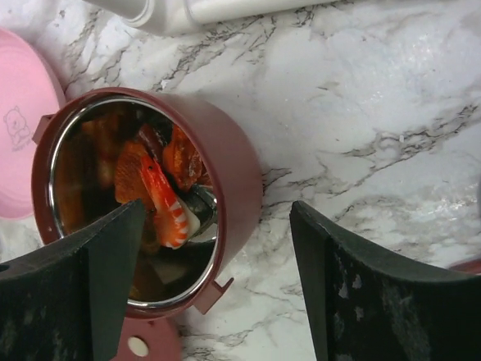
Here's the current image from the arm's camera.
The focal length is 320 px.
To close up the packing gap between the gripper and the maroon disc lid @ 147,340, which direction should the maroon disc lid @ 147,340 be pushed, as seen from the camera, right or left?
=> right
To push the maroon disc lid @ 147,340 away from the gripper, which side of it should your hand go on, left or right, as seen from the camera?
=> right
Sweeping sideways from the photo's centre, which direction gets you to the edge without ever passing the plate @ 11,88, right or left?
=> right
